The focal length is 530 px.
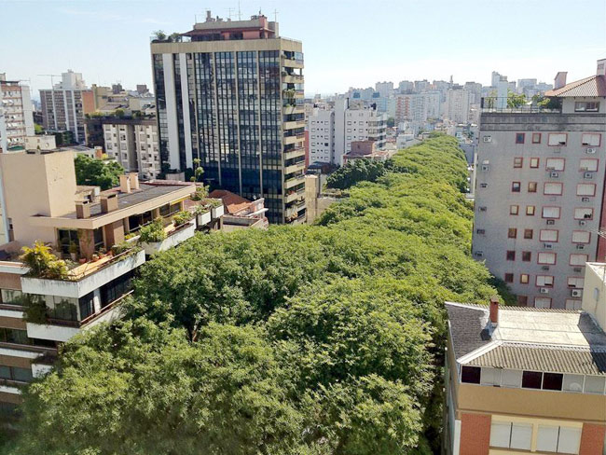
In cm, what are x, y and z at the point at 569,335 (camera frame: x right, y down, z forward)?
(1170, 473, 2327)

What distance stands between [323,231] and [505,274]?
18727mm

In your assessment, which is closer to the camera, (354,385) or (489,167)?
(354,385)

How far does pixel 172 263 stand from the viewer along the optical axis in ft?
99.3

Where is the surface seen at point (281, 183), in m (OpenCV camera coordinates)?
(-2.99, -6.05, 72.31)

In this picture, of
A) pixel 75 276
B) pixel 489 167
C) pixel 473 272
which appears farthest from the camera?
pixel 489 167

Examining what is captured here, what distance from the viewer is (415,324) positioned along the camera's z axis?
2644 cm

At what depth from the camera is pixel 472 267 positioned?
120 ft

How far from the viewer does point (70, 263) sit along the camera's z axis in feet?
93.5

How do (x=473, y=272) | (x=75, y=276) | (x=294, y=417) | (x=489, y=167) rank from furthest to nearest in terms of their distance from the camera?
(x=489, y=167), (x=473, y=272), (x=75, y=276), (x=294, y=417)

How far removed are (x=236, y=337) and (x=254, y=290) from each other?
5.44m

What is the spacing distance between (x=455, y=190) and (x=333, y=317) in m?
56.6

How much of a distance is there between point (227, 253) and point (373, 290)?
9.06 m

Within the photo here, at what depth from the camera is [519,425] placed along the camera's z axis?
70.6 feet

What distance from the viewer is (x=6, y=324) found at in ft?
96.8

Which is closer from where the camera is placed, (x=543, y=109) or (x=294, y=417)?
(x=294, y=417)

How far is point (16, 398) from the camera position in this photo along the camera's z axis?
30062 millimetres

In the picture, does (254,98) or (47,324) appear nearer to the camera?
(47,324)

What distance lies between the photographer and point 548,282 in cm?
4578

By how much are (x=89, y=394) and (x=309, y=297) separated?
1138 cm

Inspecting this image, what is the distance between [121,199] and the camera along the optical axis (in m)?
34.8

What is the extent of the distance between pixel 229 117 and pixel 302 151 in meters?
11.7

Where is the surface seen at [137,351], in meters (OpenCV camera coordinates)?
(-7.64, 5.71, 24.45)
